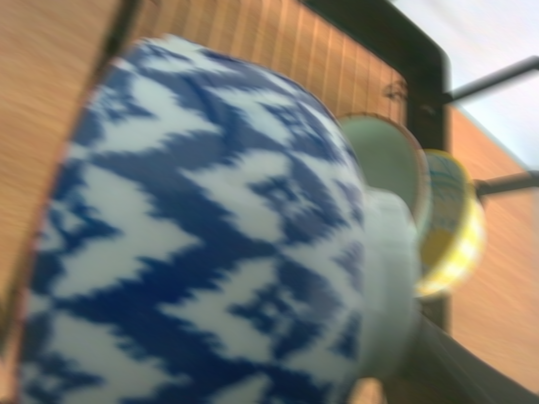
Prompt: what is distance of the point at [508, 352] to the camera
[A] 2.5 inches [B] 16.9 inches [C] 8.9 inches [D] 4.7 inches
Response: B

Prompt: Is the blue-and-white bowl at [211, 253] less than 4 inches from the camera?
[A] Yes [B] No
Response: A

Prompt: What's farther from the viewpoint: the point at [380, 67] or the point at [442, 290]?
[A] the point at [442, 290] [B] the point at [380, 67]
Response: B

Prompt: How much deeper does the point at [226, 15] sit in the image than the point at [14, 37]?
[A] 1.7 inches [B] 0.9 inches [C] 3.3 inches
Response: C

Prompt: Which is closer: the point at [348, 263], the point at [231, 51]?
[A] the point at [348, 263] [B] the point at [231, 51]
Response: A

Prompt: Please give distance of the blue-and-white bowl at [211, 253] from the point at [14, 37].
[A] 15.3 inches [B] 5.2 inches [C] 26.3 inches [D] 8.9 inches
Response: D

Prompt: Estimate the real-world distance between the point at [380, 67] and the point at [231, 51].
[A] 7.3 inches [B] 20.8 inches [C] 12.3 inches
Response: A

